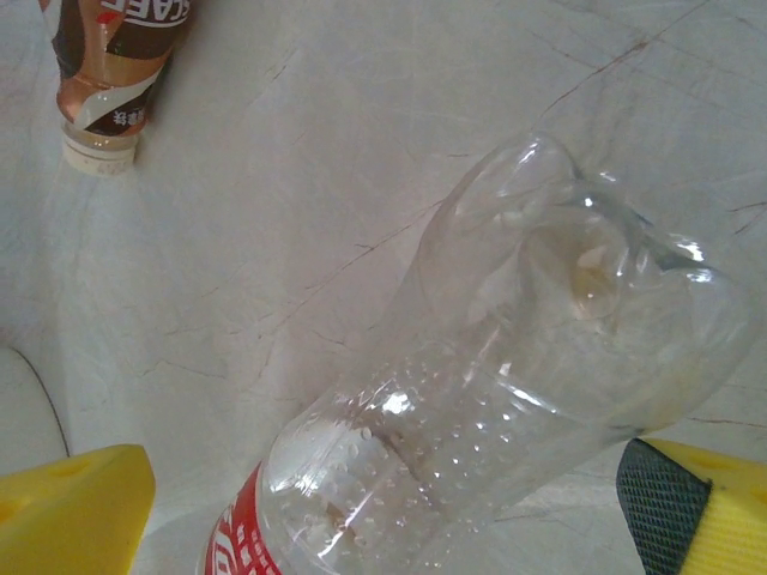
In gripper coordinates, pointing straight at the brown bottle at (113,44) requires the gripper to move up.
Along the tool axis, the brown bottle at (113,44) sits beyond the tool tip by 14.0 cm.
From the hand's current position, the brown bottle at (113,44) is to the left.
